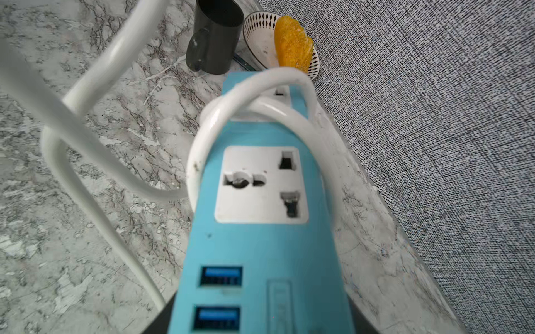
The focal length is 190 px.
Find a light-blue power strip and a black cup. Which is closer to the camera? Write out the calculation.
Light-blue power strip: pixel (260, 280), depth ≈ 5.4 cm
Black cup: pixel (218, 14), depth ≈ 35.4 cm
Compare the depths: 5.4 < 35.4
Closer to the camera: light-blue power strip
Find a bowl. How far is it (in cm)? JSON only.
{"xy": [259, 23], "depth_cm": 47.5}
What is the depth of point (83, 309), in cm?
19.8
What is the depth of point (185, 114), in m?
0.334
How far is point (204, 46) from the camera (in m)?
0.320
